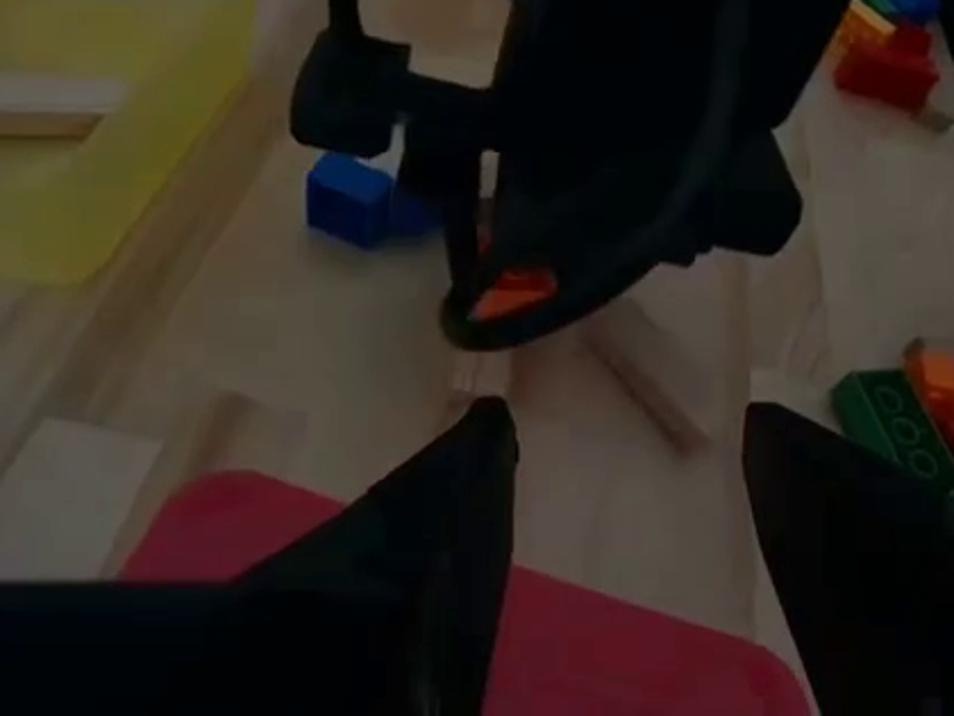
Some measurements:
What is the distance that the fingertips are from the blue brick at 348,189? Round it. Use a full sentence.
The separation between the fingertips and the blue brick at 348,189 measures 0.24 m.
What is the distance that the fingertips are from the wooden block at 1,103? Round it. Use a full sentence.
The separation between the fingertips and the wooden block at 1,103 measures 0.34 m.
